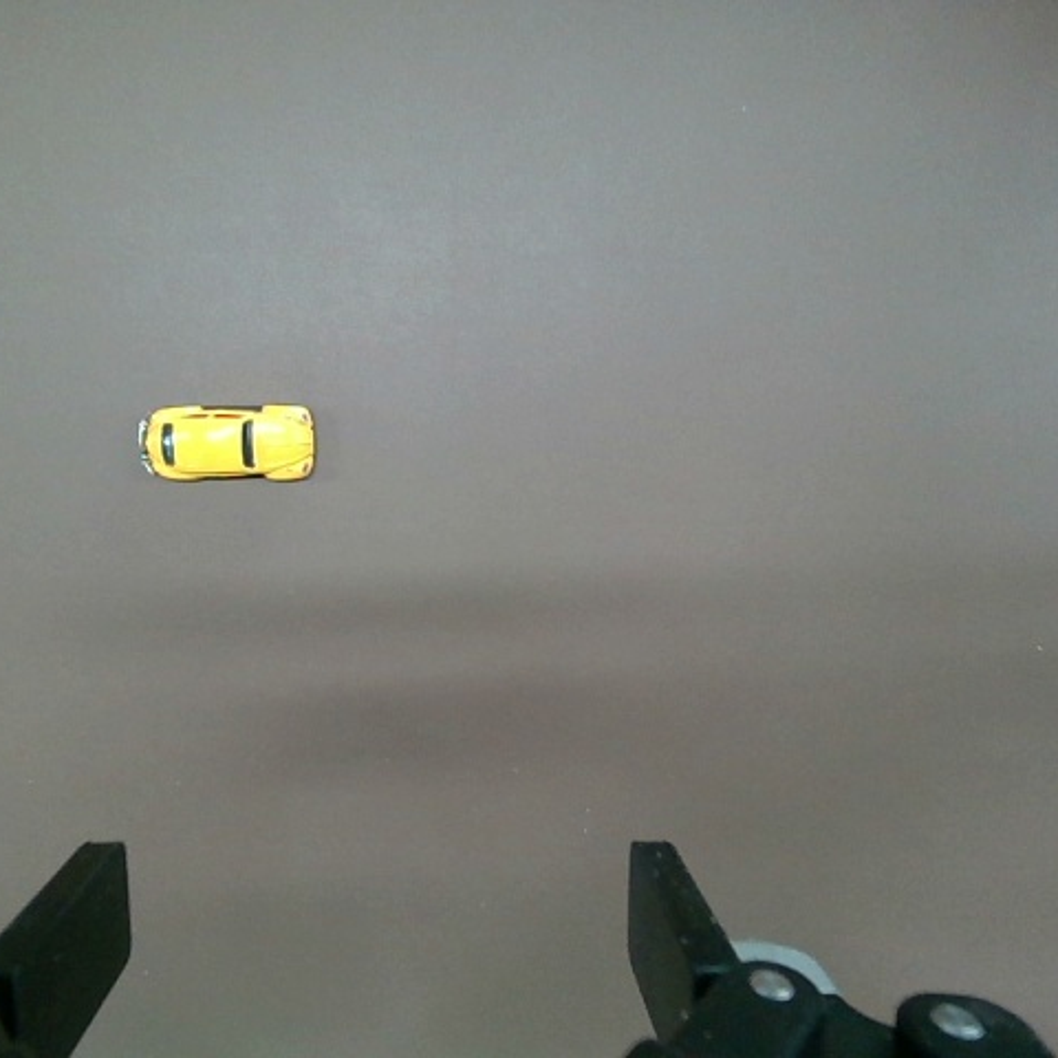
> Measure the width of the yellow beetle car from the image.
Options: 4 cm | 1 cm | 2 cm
4 cm
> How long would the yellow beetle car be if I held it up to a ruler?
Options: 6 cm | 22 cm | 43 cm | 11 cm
11 cm
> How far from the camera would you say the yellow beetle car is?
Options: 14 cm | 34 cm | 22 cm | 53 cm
53 cm
